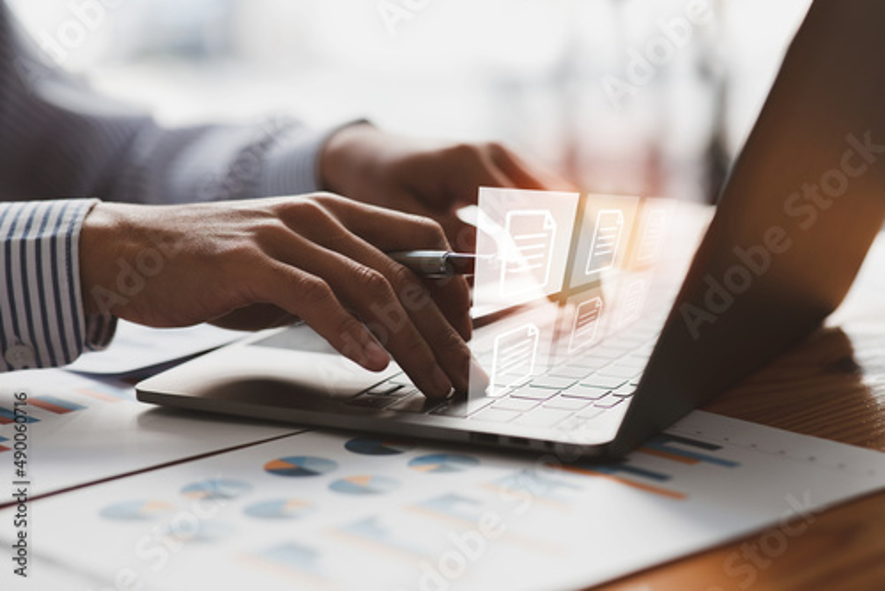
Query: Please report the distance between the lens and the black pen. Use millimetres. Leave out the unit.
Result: 664
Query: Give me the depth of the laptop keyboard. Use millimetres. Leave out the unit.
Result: 634
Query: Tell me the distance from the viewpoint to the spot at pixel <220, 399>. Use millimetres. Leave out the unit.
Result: 626
